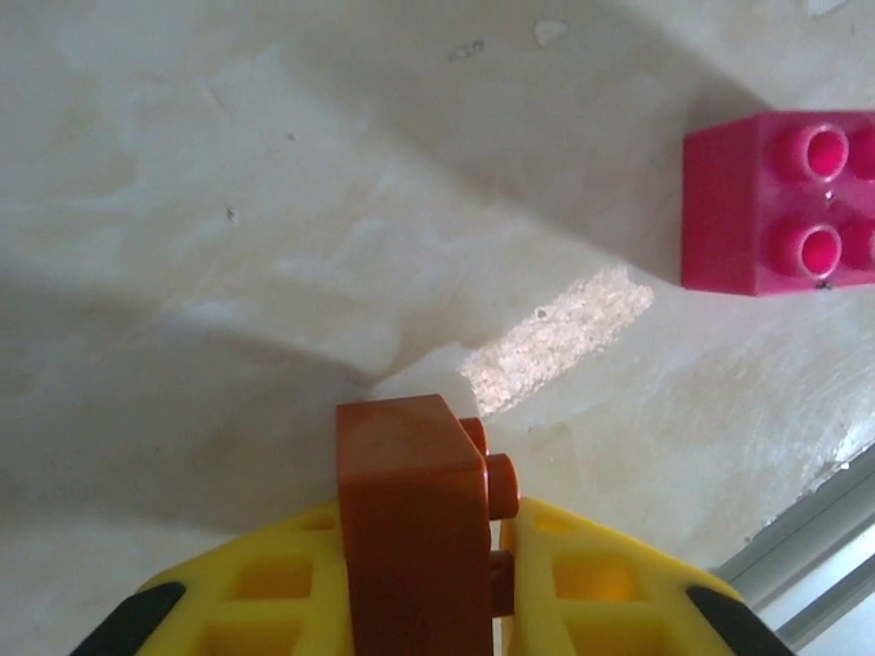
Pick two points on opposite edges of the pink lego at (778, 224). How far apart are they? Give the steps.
Physical size ≈ 3.1 cm
Endpoints: (778, 112), (778, 293)
Apparent size = 293 - 112 = 181 px
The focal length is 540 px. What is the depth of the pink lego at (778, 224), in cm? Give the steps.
Depth = focal length * physical size / apparent size = 540 * 3.1 / 181 = 9.2 cm
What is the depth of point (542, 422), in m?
0.109
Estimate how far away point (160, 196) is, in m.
0.088
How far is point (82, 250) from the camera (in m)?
0.086
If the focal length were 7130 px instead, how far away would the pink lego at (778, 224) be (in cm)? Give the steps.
Depth = focal length * physical size / apparent size = 7130 * 3.1 / 181 = 122.1 cm
